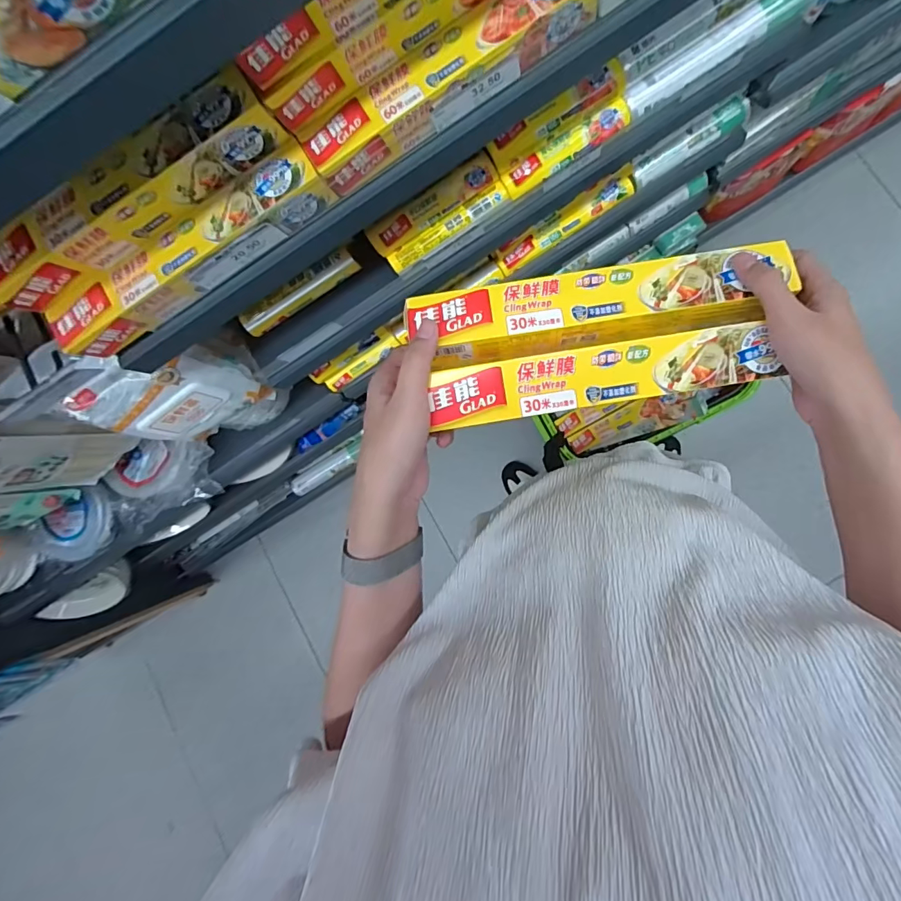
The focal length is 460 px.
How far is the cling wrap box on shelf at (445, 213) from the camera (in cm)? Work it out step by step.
Edges: (378, 254), (497, 173)
Physical span ≈ 21.0 cm
Span in the image = sqrt((497 - 378)^2 + (254 - 173)^2) = 144 px
Distance from the camera = focal length * physical span / span in the image = 460 * 21.0 / 144 = 67.1 cm
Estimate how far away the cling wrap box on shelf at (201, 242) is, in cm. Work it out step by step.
Edges: (59, 348), (315, 171)
Physical span ≈ 32.3 cm
Span in the image = sqrt((315 - 59)^2 + (348 - 171)^2) = 311 px
Distance from the camera = focal length * physical span / span in the image = 460 * 32.3 / 311 = 47.8 cm
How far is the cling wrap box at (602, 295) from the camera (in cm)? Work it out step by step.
Edges: (407, 334), (798, 275)
Physical span ≈ 32.9 cm
Span in the image = sqrt((798 - 407)^2 + (334 - 275)^2) = 395 px
Distance from the camera = focal length * physical span / span in the image = 460 * 32.9 / 395 = 38.3 cm
